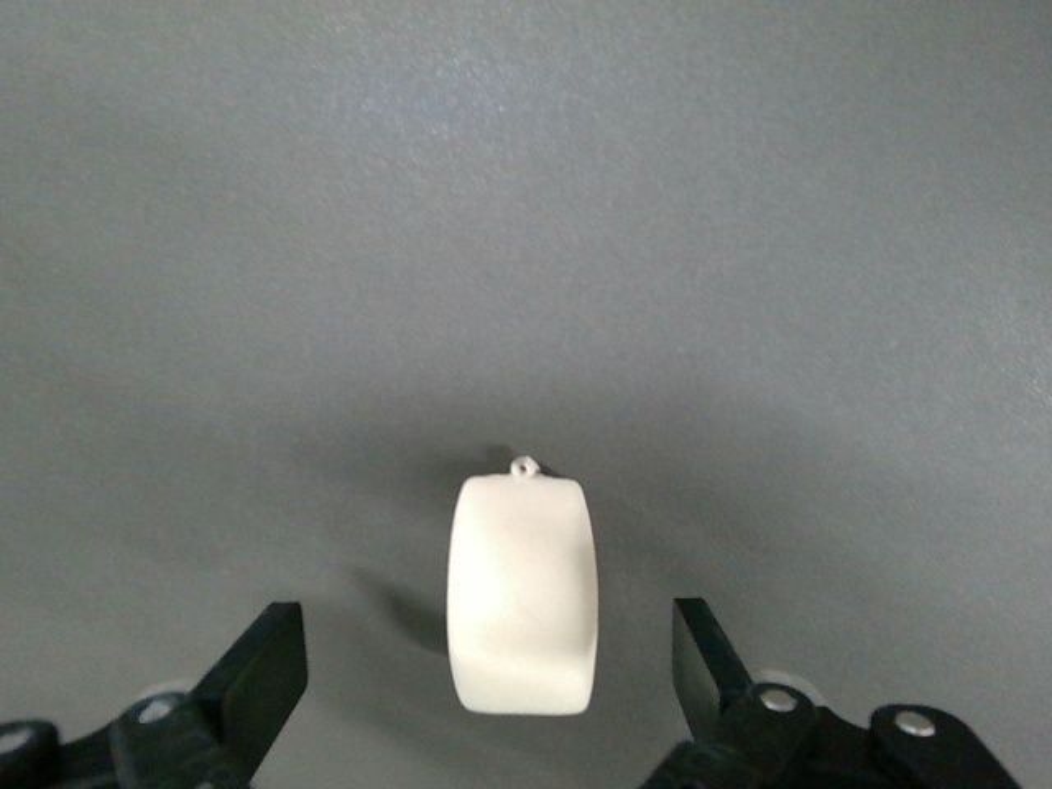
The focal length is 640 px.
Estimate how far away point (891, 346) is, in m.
0.17
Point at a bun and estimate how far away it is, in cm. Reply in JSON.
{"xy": [520, 595], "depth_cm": 14.4}
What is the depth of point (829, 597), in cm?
18.4
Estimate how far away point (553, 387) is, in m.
0.18
